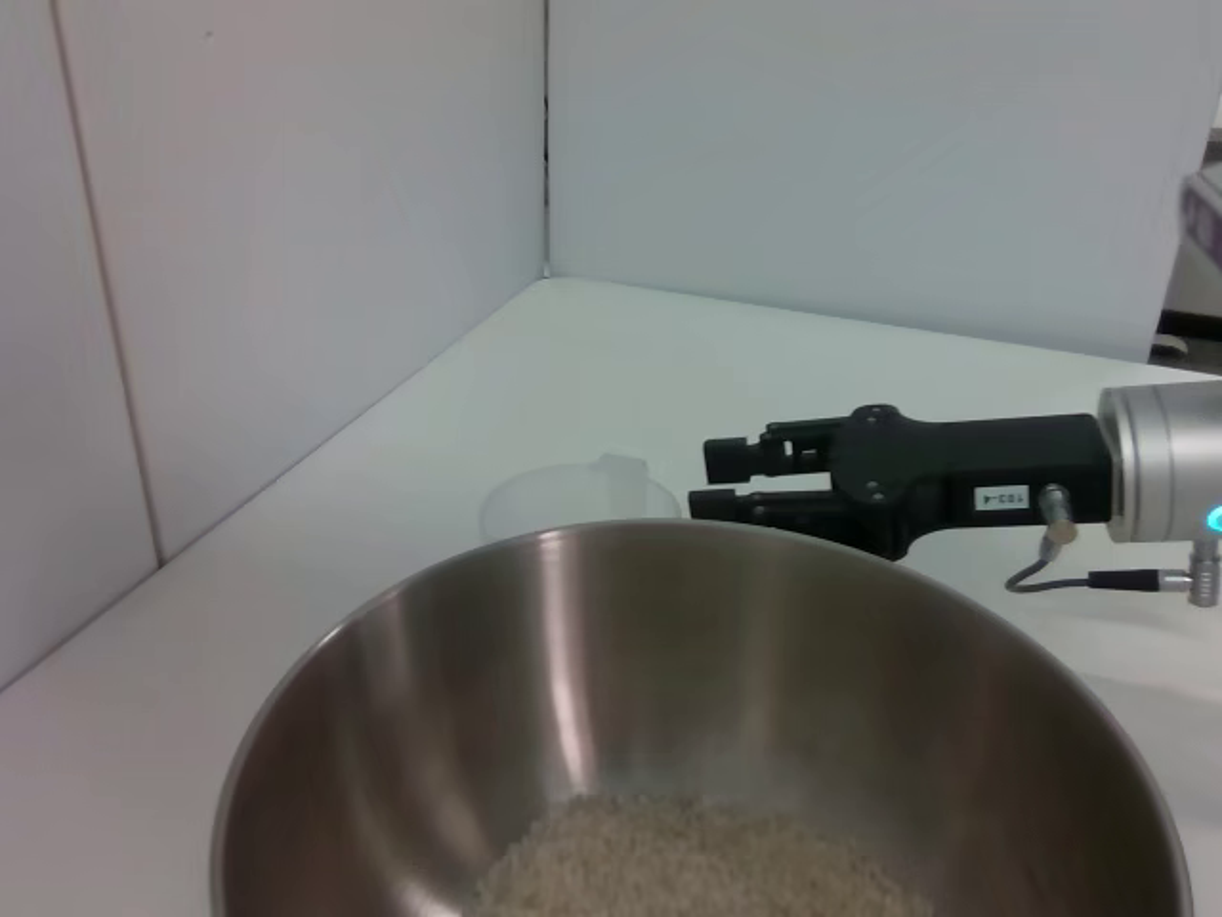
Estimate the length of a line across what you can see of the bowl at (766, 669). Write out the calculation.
Physical size ≈ 22.0 cm
Edges: (256, 719), (1112, 719)
Size in the image = 1112 - 256 = 856 px
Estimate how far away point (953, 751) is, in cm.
34.9
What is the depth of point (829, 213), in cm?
73.5
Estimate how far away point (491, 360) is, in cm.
70.0
